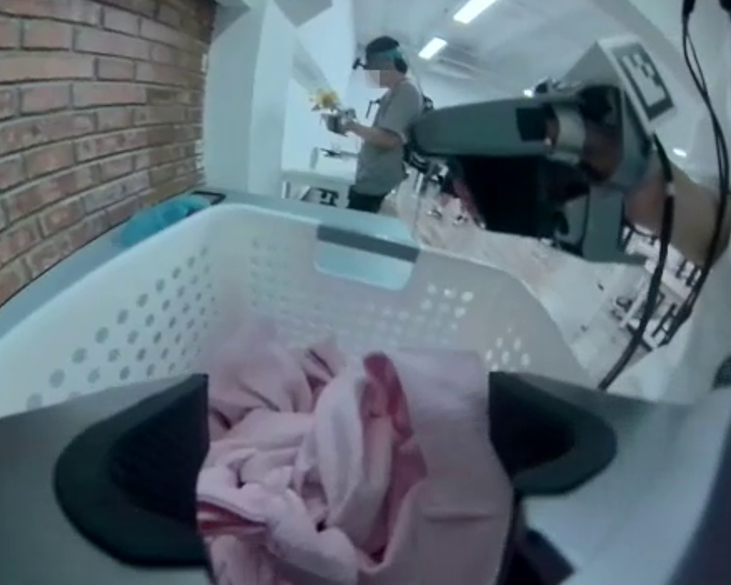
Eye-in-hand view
Query: Report the depth value at the spot at <522, 102>.
Options: 6.5 centimetres | 16.3 centimetres | 4.1 centimetres | 10.3 centimetres
Result: 10.3 centimetres
Query: How far does the spot at <485, 287> lie from the point of view of this shot?
Options: 34.7 centimetres | 19.8 centimetres
Result: 19.8 centimetres
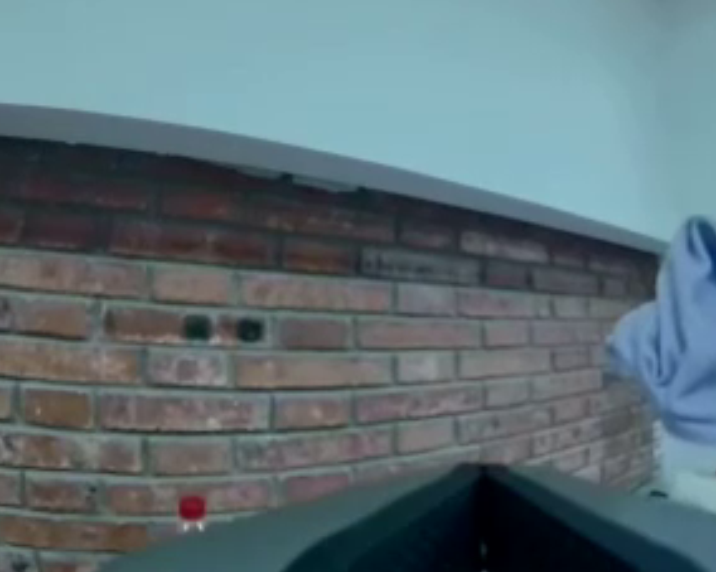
Query: Report the depth value at the spot at <255, 162>.
Options: 14.1 centimetres | 27.1 centimetres | 7.3 centimetres | 52.4 centimetres
Result: 52.4 centimetres
Query: How far does the spot at <361, 369> lie from the point of view of this shot?
Options: 33.2 centimetres | 18.3 centimetres | 60.4 centimetres
Result: 60.4 centimetres
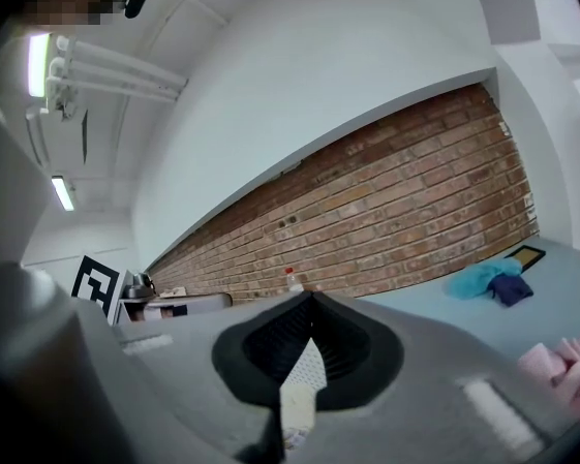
Query: Report the depth value at the spot at <434, 310>.
Options: 15.2 centimetres | 51.1 centimetres | 34.1 centimetres | 22.8 centimetres
Result: 34.1 centimetres
Query: How far does the spot at <180, 195> lie from the point of view of this shot?
Options: 69.9 centimetres | 110.5 centimetres
Result: 110.5 centimetres
